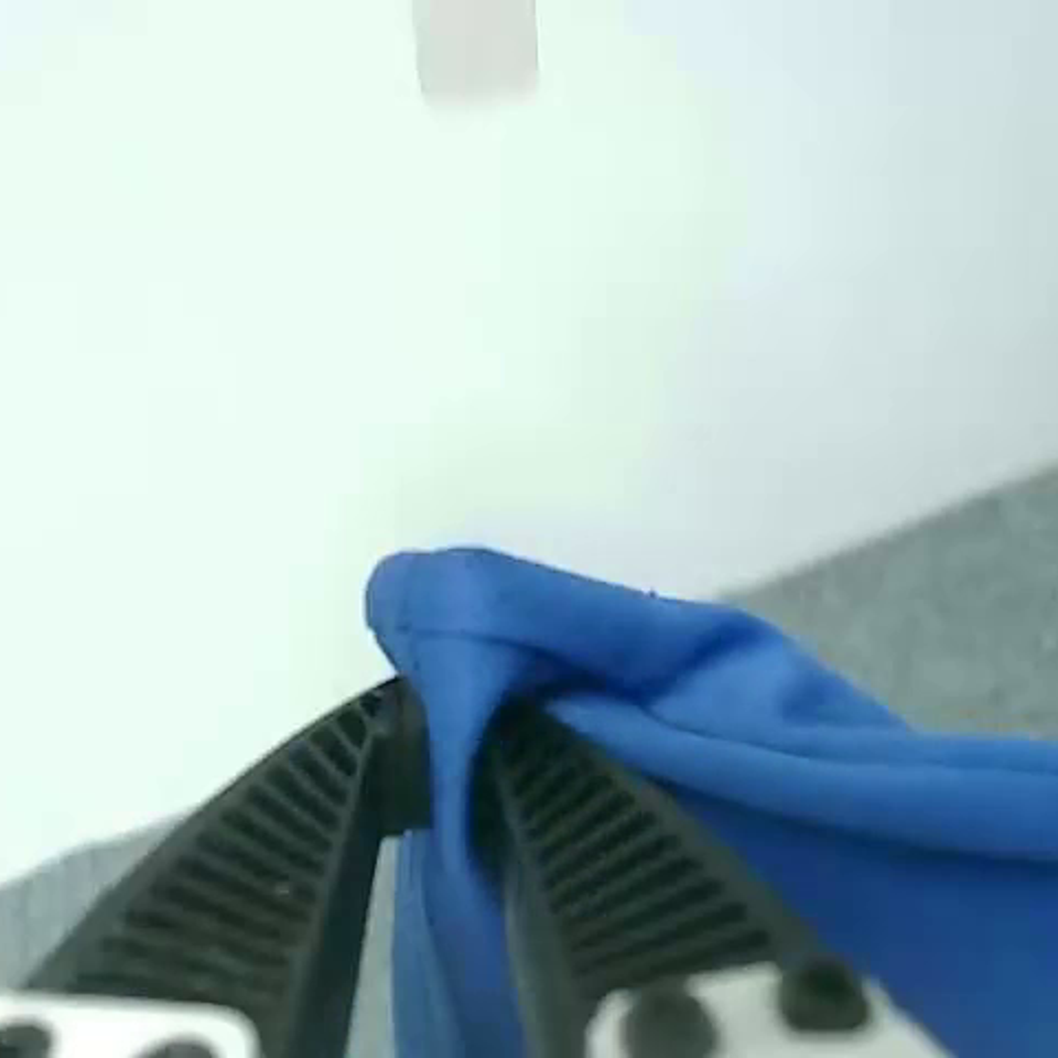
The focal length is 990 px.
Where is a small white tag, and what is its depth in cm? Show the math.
Position in the image: (479, 45)
Endpoints: (417, 50), (536, 50)
Size in pixels = 536 − 417 = 119 px
Actual size ≈ 5.7 cm
Distance = focal length × actual size ÷ size in pixels = 990 × 5.7 ÷ 119 = 47.4 cm
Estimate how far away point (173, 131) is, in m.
0.432
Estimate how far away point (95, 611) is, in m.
0.519
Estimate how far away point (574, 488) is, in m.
0.595
